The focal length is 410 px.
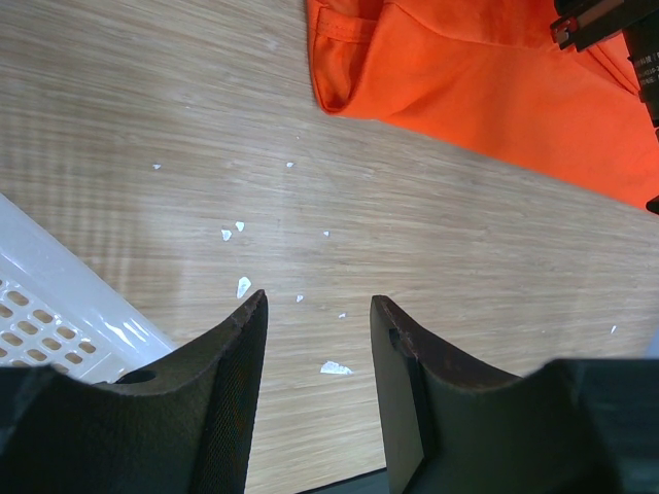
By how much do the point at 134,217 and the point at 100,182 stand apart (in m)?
0.03

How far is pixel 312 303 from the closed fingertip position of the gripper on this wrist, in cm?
16.9

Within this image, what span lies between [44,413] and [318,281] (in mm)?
279

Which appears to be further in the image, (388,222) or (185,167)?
(388,222)

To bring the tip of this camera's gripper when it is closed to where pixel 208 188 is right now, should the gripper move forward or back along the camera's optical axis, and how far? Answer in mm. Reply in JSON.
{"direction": "forward", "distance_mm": 98}

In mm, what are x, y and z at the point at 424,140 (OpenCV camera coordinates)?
(73, -84, 312)

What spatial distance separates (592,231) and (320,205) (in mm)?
371

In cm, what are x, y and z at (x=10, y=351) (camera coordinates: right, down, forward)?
(-17.8, 5.7, 22.2)

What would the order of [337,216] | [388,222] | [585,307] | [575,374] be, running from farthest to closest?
1. [585,307]
2. [388,222]
3. [337,216]
4. [575,374]

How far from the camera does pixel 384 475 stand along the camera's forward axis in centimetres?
45.0

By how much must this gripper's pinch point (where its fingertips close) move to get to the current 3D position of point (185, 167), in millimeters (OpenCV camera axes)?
(-81, -66, 87)

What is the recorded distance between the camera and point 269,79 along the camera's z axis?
0.791 ft

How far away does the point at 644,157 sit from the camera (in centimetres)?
46.8

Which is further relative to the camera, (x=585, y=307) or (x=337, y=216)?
(x=585, y=307)

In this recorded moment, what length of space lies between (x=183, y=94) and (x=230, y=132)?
0.03m

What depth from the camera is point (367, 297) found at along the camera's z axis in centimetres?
34.2

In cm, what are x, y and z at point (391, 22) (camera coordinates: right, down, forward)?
(3.6, -13.3, 23.5)

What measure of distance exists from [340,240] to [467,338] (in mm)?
214

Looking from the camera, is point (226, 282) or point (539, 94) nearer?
point (226, 282)

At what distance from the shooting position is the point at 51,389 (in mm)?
34

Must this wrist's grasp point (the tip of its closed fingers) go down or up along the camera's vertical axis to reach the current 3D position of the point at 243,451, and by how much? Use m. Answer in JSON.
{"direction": "down", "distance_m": 0.032}

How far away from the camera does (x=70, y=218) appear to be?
0.712 feet

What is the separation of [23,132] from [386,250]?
247mm

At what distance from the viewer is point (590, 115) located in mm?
388

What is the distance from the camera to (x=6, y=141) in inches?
7.59

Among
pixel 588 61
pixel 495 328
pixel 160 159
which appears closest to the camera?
pixel 160 159

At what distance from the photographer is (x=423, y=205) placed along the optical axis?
1.102 feet
